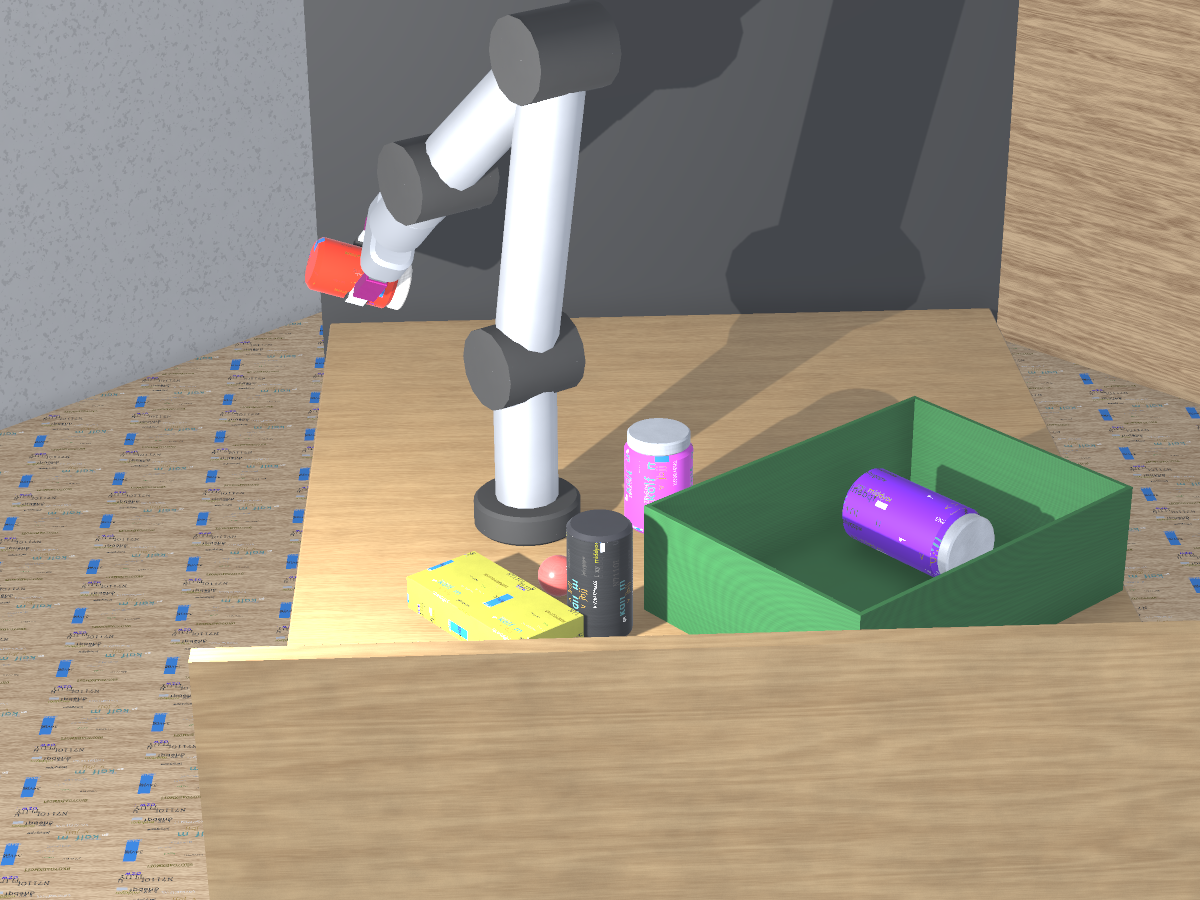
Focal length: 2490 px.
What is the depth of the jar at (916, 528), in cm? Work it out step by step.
Physical size ≈ 8.0 cm
Edge pixels: (901, 561), (933, 491)
Size in pixels = √((933 − 901)² + (561 − 491)²) = 77 px
Depth = focal length × physical size / size in pixels = 2490 × 8.0 / 77 = 258.7 cm
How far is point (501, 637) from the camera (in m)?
2.44
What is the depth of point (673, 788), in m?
1.87
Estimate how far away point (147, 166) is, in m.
5.20
